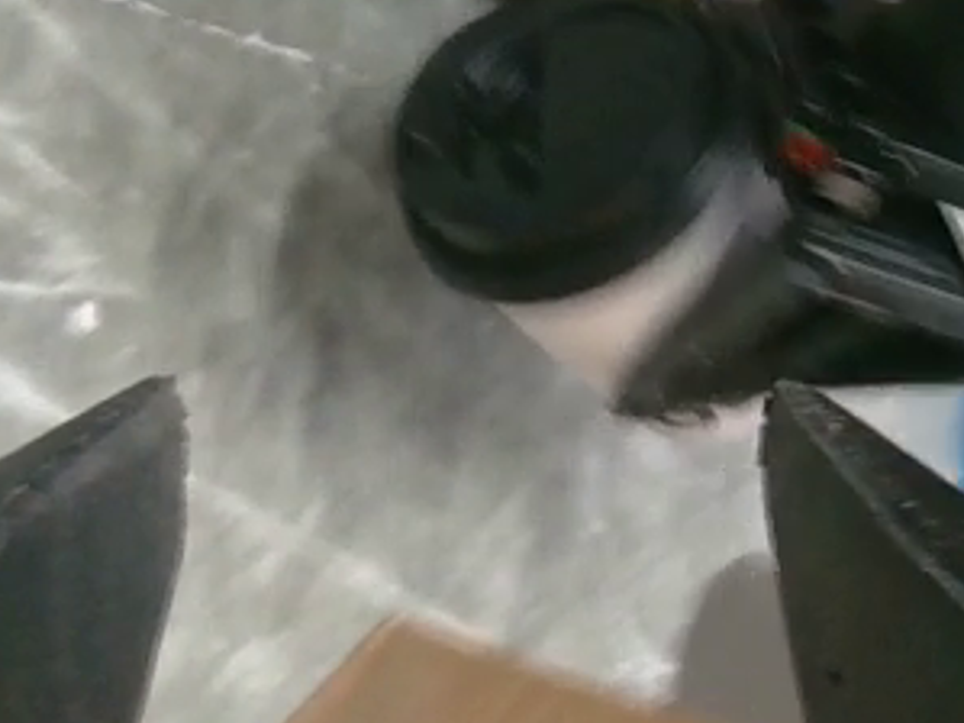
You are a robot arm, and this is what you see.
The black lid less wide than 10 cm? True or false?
true
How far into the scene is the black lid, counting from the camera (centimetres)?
29.7 cm
